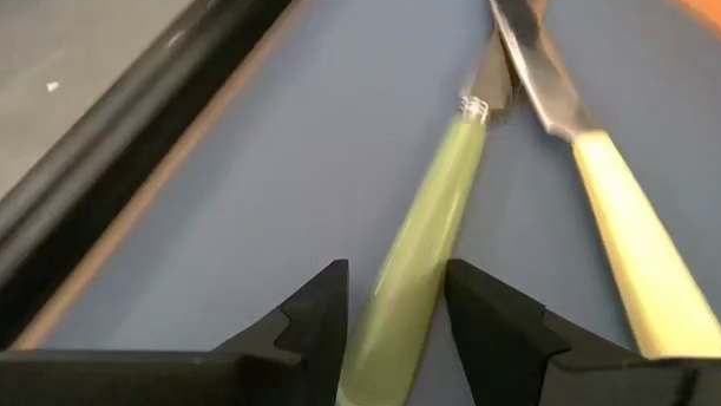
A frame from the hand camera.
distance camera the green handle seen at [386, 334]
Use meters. 0.102
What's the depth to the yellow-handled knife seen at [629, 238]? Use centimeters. 10.2
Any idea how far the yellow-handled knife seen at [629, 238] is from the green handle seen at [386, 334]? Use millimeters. 70
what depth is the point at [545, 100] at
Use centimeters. 12.9
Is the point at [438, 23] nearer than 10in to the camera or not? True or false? True.
